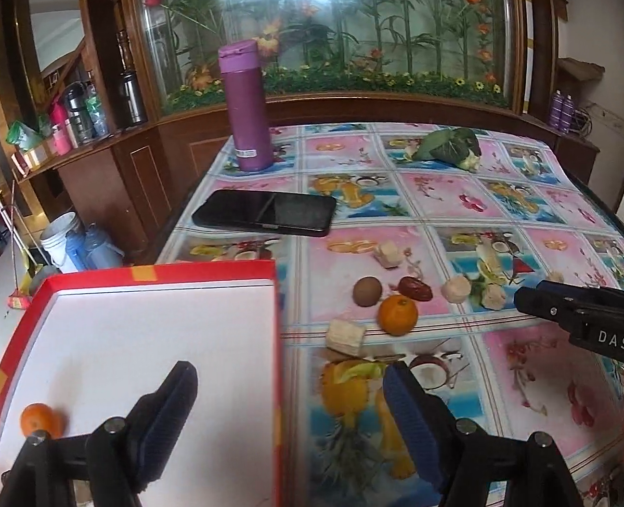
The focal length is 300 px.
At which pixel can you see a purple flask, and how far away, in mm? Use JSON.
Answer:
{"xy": [245, 108], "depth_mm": 414}

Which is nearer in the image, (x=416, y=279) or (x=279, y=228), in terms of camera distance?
(x=416, y=279)

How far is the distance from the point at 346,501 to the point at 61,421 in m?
0.217

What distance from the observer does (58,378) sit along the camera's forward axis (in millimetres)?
166

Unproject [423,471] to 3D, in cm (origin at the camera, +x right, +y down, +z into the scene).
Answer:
(3.3, 5.9, 6.2)

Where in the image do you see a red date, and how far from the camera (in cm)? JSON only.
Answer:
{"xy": [414, 287], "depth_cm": 24.2}

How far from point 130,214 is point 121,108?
22.59 inches

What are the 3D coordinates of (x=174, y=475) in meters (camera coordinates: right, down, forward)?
(-0.083, 0.135, 0.128)

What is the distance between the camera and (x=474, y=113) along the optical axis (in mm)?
1132

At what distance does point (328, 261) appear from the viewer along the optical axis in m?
0.290

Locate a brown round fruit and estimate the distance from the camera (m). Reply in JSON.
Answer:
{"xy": [366, 290], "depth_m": 0.237}

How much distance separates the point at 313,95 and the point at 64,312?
1.222 m

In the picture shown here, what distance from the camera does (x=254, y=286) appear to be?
0.845 ft

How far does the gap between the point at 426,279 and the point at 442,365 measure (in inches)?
3.66

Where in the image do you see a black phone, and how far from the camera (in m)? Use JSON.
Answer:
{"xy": [265, 211], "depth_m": 0.345}

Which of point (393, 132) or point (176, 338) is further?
point (393, 132)

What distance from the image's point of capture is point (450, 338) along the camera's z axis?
0.214m

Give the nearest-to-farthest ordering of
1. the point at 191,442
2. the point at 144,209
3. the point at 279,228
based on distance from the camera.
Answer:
1. the point at 191,442
2. the point at 279,228
3. the point at 144,209

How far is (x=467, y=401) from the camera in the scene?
17.0 cm

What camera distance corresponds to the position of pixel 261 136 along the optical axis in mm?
453

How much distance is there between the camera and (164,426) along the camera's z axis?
0.070 meters

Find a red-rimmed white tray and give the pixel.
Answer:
(274, 339)
